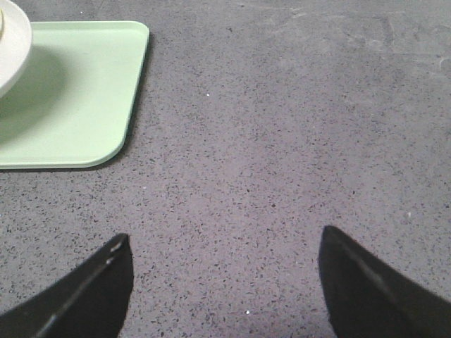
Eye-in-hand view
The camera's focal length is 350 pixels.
1. If I flick the plate located at (16, 35) sideways toward whichever left-or-right border of the image is farthest, does it go left or right?
Right.
2. Which way should a virtual pan shift the view, left or right, so that the tray located at (65, 113) drifts toward the centre?
Left.
3. Is the pixel column number of the tray located at (65, 113) lower than that of the image's centre column?
Yes.
